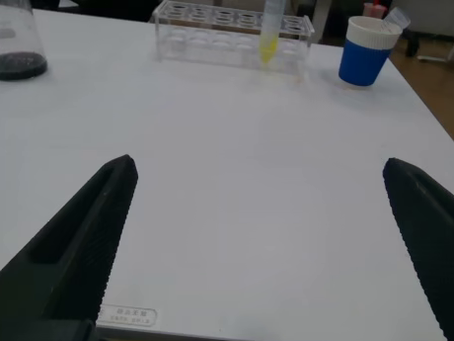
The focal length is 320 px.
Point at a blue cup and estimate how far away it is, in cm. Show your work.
Pixel: (371, 38)
Endpoints: (363, 85), (376, 19)
Apparent size = sqrt((376 - 363)^2 + (85 - 19)^2) = 67 px
Physical size: about 10.0 cm
Depth = focal length * physical size / apparent size = 320 * 10.0 / 67 = 47.8 cm
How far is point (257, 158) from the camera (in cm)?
35.8
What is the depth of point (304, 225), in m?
0.295
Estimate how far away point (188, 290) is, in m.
0.238
